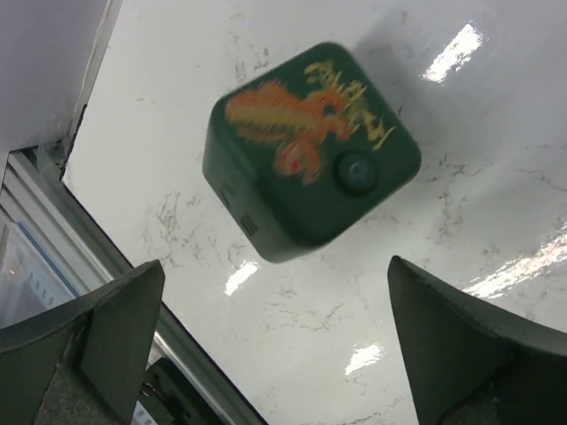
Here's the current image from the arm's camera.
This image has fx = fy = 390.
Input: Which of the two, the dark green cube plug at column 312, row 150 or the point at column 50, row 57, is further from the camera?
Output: the point at column 50, row 57
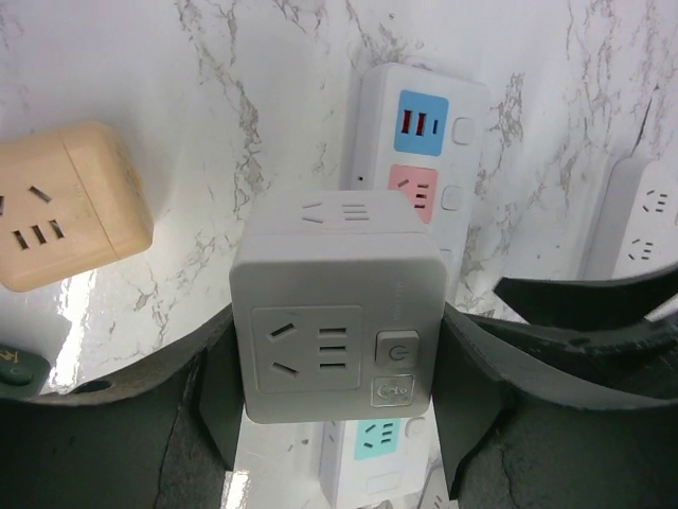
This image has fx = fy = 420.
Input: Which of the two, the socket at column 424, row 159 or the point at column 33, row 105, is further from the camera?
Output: the socket at column 424, row 159
